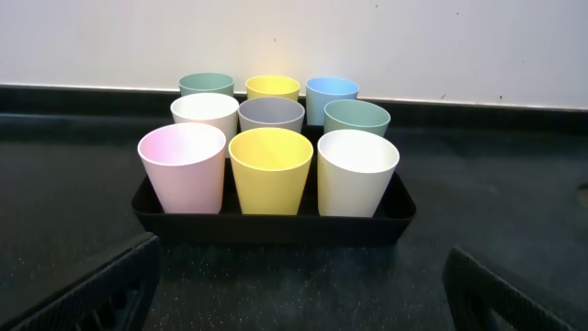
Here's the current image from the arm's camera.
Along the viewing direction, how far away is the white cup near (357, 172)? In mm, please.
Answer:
It's about 236 mm away.
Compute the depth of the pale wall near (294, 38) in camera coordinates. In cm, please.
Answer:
43.0 cm, roughly.
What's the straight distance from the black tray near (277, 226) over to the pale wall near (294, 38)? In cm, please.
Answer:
29.2 cm
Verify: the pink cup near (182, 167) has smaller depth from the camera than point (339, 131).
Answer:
yes
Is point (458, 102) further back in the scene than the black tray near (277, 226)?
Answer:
yes
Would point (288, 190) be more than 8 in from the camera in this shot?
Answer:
yes
